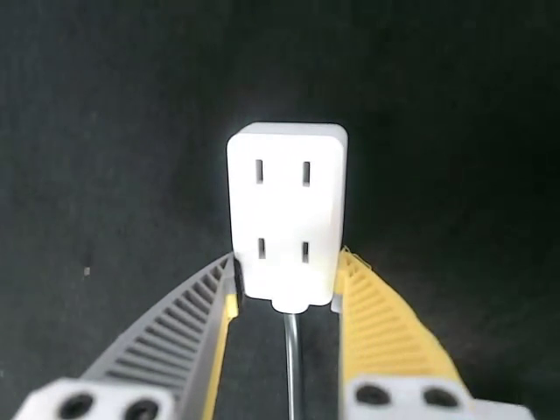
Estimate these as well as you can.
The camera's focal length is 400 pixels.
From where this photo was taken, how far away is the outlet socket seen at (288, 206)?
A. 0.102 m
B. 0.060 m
A
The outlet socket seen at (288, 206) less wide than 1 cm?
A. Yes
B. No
B
